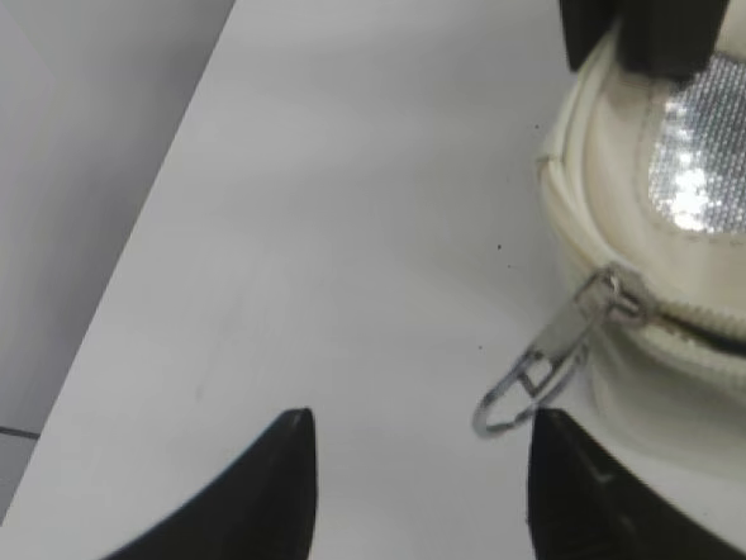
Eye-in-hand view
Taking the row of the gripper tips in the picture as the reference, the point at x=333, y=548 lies below it.
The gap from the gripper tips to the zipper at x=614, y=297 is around 49 mm.
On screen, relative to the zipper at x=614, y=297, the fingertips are lower.
